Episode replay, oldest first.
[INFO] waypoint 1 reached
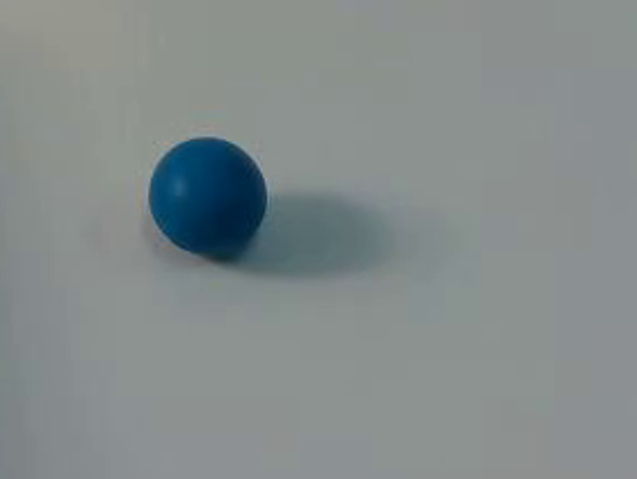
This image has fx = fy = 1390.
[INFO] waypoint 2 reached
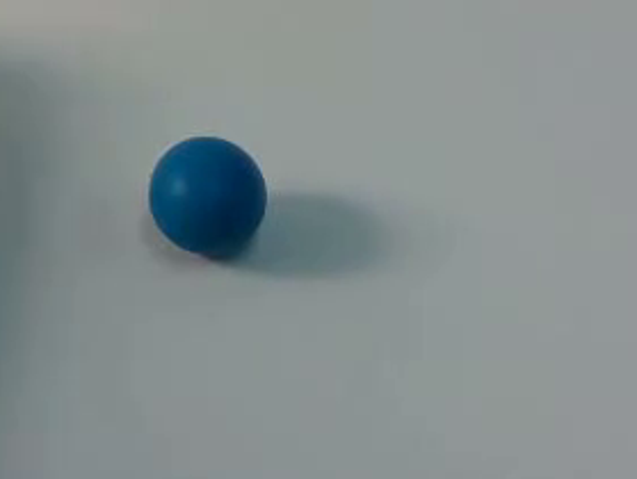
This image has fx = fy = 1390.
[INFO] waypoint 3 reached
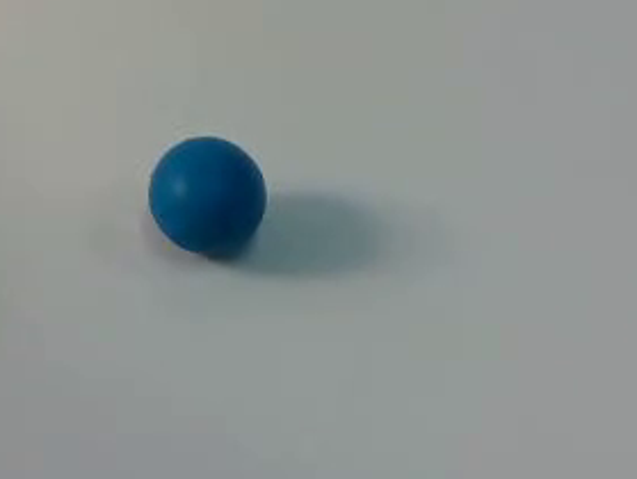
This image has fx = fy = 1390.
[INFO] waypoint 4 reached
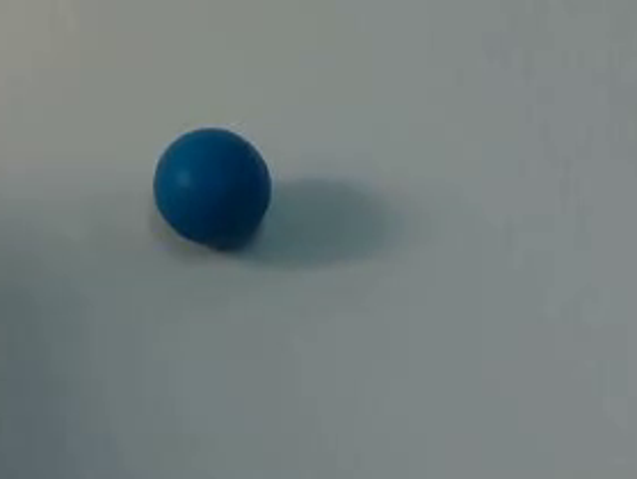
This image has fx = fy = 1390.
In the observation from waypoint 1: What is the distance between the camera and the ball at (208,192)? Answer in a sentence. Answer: The camera is 49.7 cm from the ball at (208,192).
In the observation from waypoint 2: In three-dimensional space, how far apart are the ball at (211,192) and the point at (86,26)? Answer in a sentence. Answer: They're about 15.7 cm apart.
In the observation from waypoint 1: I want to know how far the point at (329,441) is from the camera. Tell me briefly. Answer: About 46.8 cm from the camera.
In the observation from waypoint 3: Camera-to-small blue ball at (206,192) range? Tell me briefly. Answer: Close to 49.7 cm.
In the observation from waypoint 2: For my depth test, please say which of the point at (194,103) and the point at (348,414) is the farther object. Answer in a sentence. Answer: The point at (194,103) is more distant.
